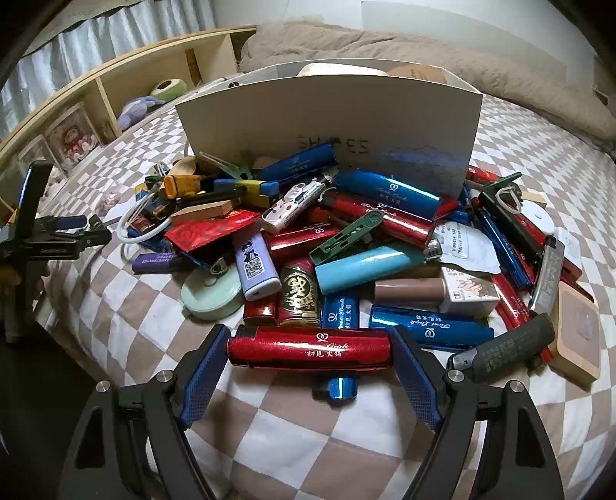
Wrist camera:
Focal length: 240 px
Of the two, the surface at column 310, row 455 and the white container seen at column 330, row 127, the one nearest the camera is the surface at column 310, row 455.
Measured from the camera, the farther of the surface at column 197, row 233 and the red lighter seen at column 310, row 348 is the surface at column 197, row 233.
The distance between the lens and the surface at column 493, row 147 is 28.0 cm.
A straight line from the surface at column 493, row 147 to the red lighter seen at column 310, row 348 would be 43.3 cm long.
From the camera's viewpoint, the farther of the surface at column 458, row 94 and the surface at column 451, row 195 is the surface at column 451, row 195.
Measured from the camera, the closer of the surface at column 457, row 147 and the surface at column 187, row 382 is the surface at column 187, row 382.
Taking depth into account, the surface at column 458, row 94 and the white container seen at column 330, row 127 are 10.9 cm apart.
